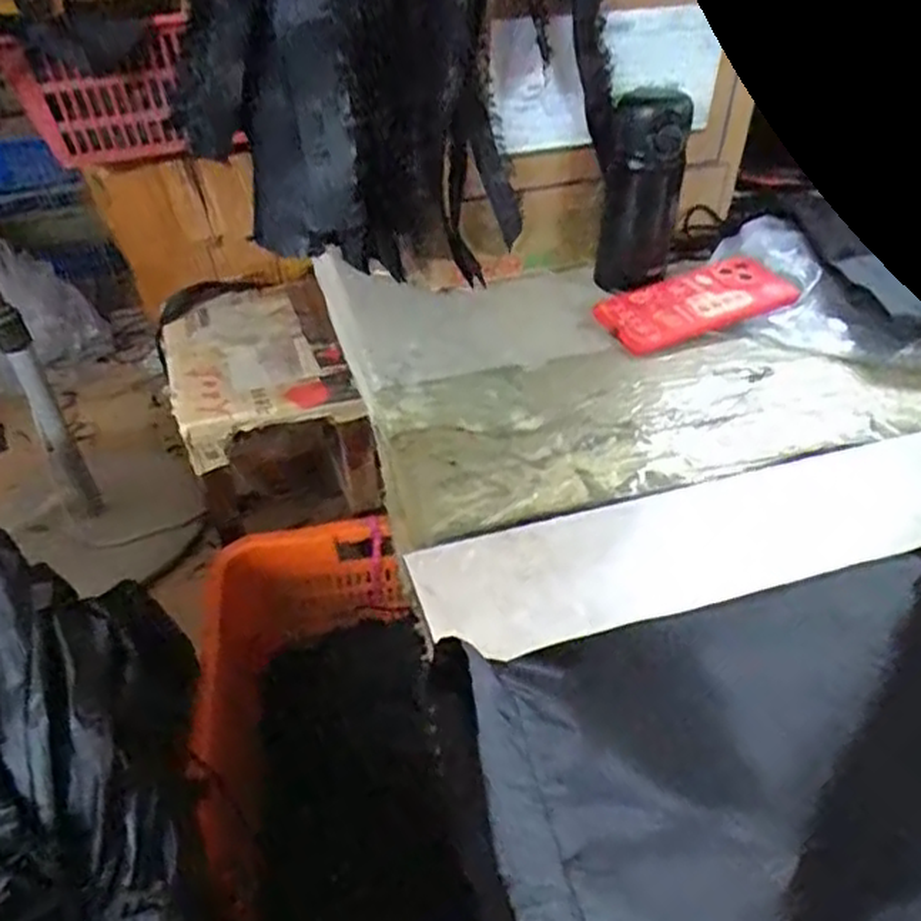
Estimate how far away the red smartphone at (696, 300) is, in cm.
67.8
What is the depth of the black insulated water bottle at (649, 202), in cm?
68.1
